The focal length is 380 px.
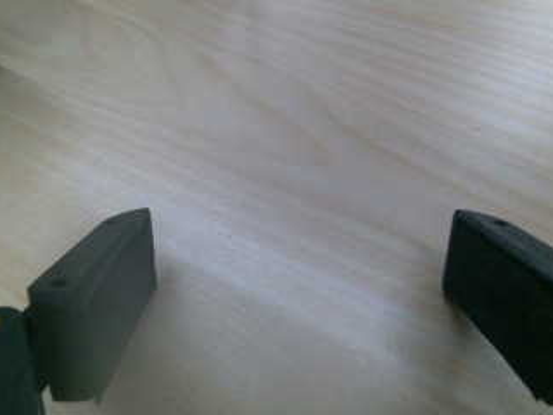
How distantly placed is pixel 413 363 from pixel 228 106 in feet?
0.32

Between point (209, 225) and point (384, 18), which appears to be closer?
point (209, 225)

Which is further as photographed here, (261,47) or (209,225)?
(261,47)

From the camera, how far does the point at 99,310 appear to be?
0.06m

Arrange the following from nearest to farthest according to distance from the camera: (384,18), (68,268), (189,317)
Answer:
1. (68,268)
2. (189,317)
3. (384,18)

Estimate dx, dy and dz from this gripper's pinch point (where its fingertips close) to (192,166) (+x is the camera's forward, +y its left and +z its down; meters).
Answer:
(0.008, 0.033, -0.020)

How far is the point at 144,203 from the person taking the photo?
114mm

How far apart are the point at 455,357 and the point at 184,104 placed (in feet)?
0.37

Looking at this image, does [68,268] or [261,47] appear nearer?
[68,268]

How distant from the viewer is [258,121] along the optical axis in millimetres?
130

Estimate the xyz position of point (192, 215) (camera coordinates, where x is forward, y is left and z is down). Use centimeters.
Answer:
(11.2, 2.5, 0.2)

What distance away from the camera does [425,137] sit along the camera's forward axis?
0.13 meters

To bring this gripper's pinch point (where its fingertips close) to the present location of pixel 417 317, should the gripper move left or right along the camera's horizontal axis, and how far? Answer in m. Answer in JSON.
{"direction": "right", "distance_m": 0.031}

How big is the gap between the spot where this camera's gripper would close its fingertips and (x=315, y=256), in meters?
0.01

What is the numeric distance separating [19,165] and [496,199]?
15.2 centimetres

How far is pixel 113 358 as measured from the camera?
0.226 feet

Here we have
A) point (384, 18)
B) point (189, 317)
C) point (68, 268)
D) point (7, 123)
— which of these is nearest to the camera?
point (68, 268)

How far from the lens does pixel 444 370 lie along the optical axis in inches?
3.68

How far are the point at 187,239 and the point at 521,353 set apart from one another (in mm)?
82

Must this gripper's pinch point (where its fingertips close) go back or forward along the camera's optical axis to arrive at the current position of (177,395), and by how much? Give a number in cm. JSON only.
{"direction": "back", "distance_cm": 2.3}

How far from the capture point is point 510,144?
0.417 feet

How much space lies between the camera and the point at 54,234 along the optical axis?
0.356 feet

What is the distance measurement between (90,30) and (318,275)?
0.14 m

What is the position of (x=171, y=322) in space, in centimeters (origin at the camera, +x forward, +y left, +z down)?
(9.7, 2.7, 3.0)

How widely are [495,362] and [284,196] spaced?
7.0 cm

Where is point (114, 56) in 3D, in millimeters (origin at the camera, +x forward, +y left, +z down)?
(145, 63, -59)

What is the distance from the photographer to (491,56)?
0.15 metres
